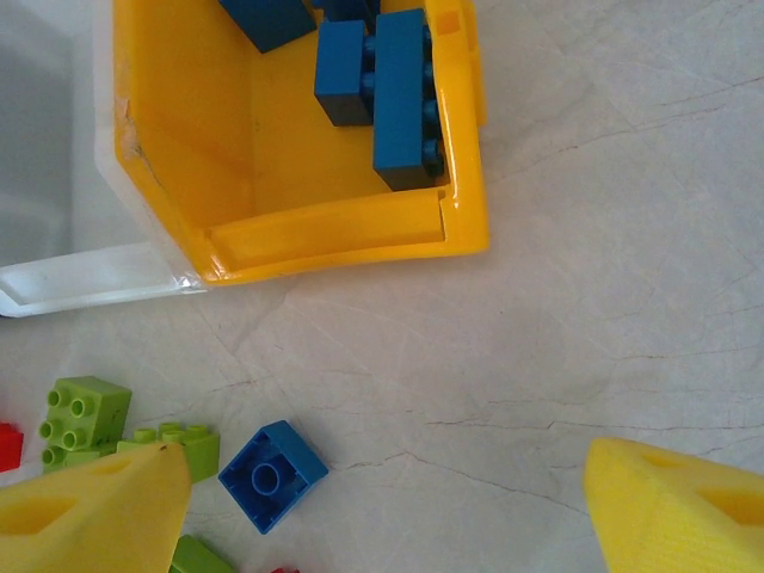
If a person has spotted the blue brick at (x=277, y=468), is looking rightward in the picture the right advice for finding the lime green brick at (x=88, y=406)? no
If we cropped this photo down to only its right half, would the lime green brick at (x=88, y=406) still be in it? no
